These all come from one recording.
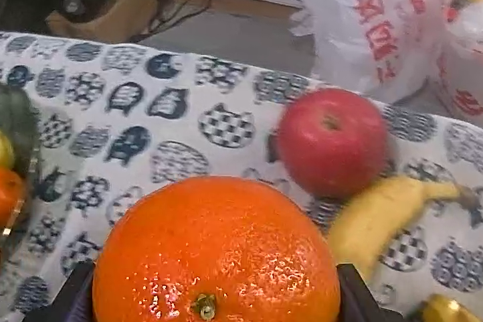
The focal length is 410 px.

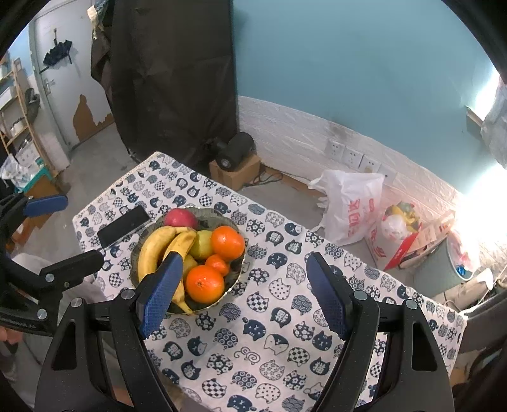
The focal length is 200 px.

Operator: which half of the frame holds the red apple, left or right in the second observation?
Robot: left
